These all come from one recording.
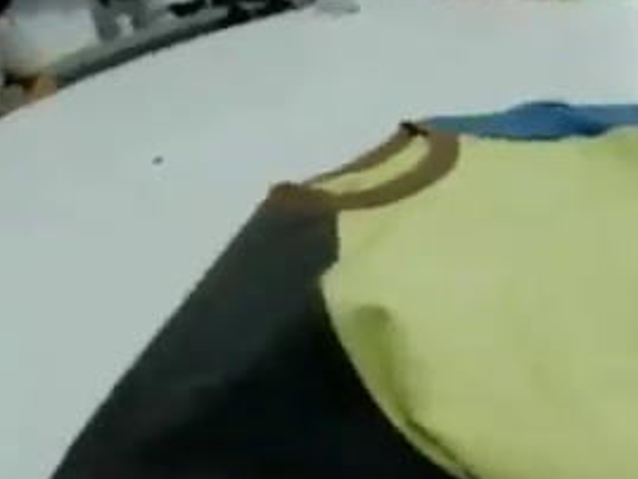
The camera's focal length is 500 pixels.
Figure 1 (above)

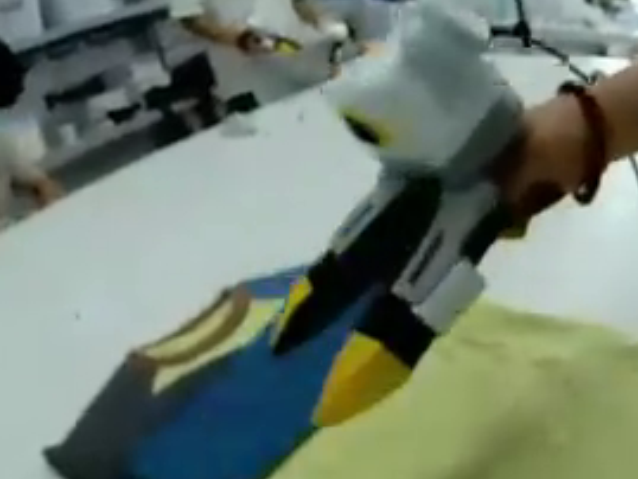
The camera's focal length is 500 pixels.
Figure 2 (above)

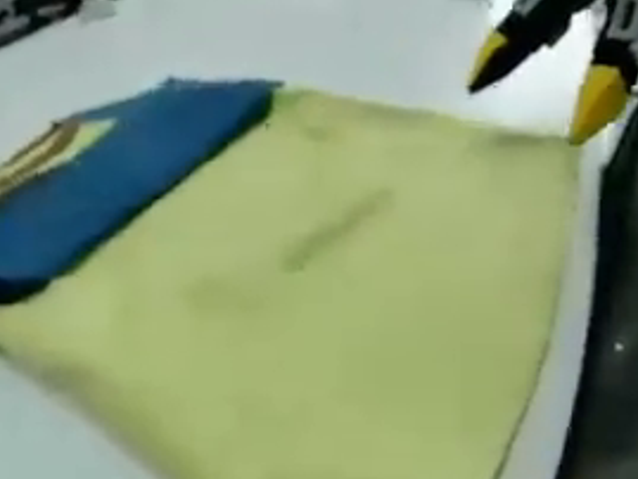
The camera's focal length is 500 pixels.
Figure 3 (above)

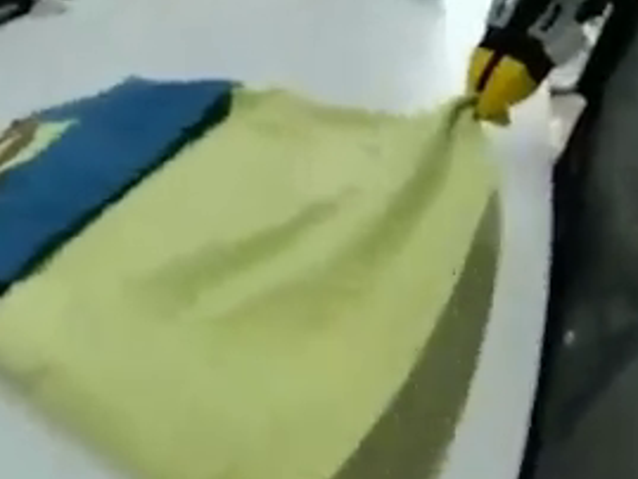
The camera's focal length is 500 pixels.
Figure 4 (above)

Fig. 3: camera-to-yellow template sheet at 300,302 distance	8.8 in
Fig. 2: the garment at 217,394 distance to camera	14.7 in
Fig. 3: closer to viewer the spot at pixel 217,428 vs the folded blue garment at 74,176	the spot at pixel 217,428
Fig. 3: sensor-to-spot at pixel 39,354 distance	7.7 in
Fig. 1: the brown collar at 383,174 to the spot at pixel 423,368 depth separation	5.7 in
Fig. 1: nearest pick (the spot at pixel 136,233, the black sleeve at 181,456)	the black sleeve at 181,456
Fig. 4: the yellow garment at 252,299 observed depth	8.8 in
